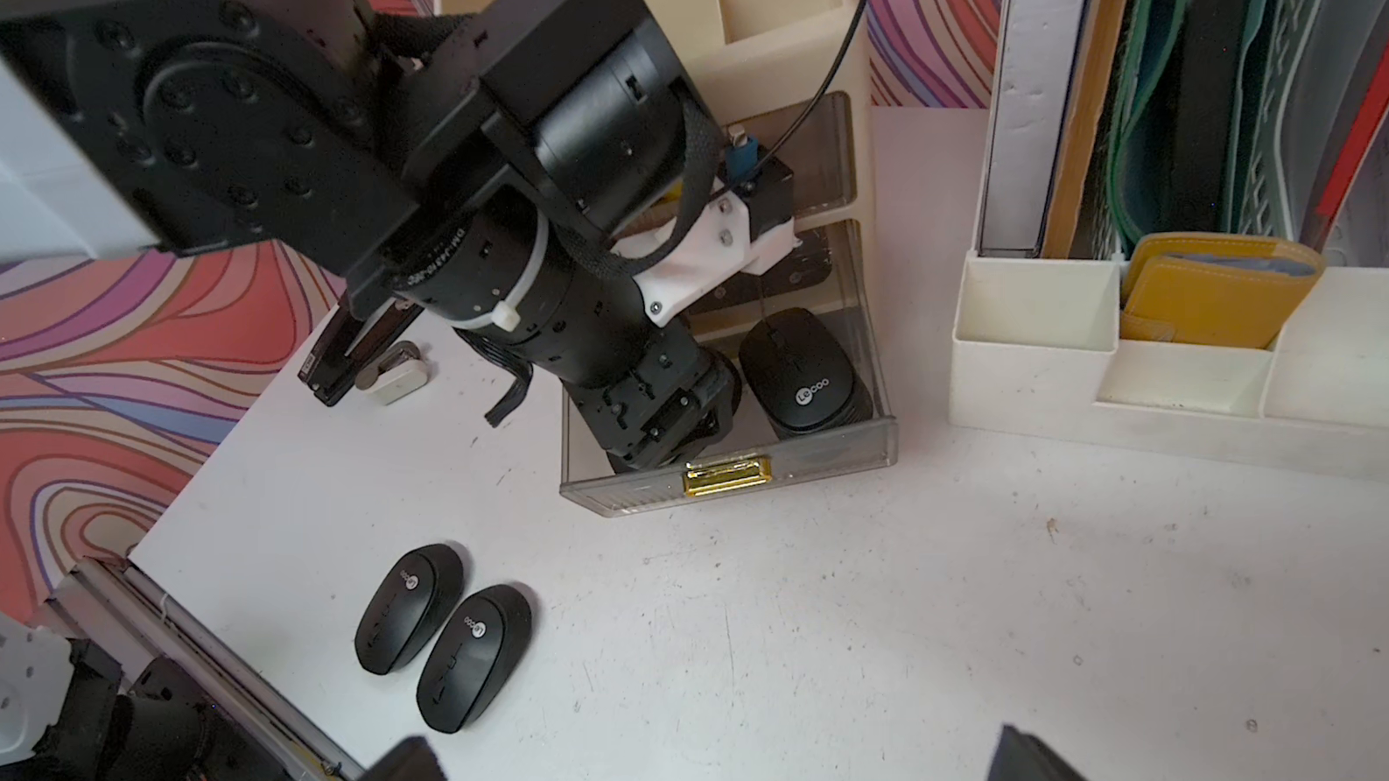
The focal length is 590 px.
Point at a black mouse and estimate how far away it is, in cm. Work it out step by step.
Location: (480, 647)
Opposite edges: (438, 637), (506, 678)
Span in pixels = sqrt((506 - 438)**2 + (678 - 637)**2) = 79 px
Physical span ~ 5.9 cm
Distance = focal length * physical span / span in pixels = 590 * 5.9 / 79 = 44.1 cm
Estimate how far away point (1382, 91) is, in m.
0.25
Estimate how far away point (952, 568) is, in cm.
38.1
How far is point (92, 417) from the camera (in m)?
0.59
